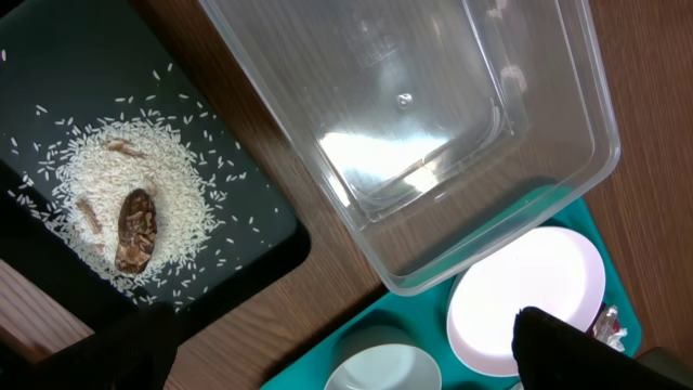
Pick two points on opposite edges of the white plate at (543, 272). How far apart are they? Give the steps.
Actual span ≈ 18.7 cm
Edges: (451, 348), (598, 254)
Apparent span = √((598 − 451)² + (348 − 254)²) = 174 px
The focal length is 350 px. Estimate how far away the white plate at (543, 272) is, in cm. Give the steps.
Distance = focal length × actual span / apparent span = 350 × 18.7 / 174 = 37.6 cm
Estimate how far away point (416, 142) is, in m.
0.32
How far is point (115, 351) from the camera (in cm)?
7.0
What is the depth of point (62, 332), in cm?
31.5
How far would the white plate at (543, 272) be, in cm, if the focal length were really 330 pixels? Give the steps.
Distance = focal length × actual span / apparent span = 330 × 18.7 / 174 = 35.5 cm
